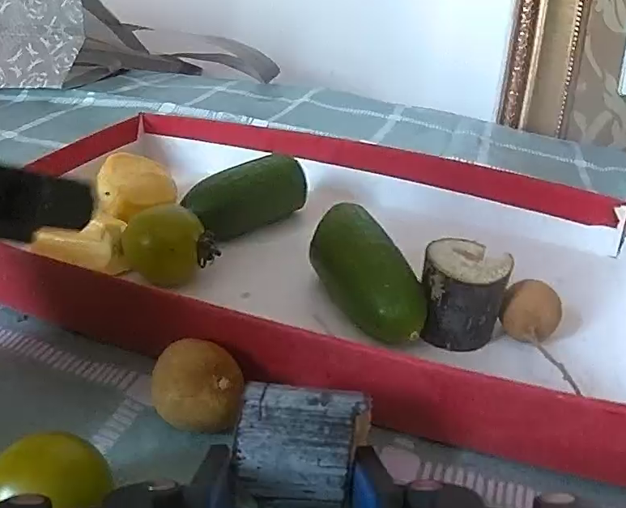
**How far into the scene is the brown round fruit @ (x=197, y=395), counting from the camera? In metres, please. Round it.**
0.18 metres, roughly.

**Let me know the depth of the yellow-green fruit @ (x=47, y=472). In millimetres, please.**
Its depth is about 130 millimetres.

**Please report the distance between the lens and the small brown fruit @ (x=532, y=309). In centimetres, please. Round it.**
Estimated at 23 centimetres.

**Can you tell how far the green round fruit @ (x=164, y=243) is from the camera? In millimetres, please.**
Its depth is about 243 millimetres.

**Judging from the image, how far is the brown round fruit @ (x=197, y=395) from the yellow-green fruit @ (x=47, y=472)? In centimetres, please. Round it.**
Best guess: 6 centimetres.

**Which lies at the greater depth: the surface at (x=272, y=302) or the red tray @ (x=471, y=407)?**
The surface at (x=272, y=302) lies farther out.

